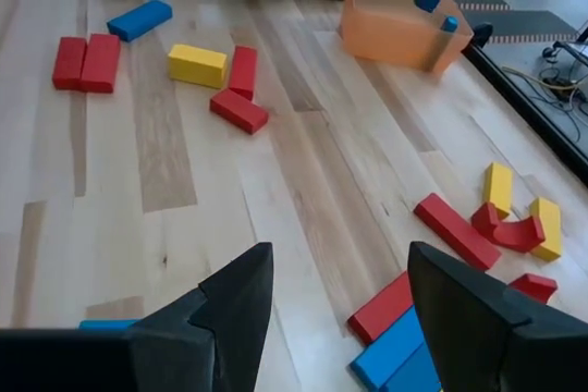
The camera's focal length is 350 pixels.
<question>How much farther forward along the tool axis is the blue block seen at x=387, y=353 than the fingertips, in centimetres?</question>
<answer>10.7 centimetres</answer>
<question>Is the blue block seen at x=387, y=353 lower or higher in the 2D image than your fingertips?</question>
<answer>lower</answer>
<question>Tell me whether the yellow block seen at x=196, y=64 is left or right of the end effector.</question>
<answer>left</answer>
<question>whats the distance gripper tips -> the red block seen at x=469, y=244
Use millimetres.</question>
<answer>279 millimetres</answer>
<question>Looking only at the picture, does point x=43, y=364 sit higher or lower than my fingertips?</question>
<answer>lower</answer>
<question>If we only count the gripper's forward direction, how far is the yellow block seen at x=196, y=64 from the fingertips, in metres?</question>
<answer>0.330 metres</answer>
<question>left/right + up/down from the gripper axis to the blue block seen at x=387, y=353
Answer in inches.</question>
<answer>1.9 inches to the right / 5.7 inches down</answer>
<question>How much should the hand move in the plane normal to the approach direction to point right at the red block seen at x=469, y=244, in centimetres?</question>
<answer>14.8 centimetres to the right / 10.8 centimetres down</answer>
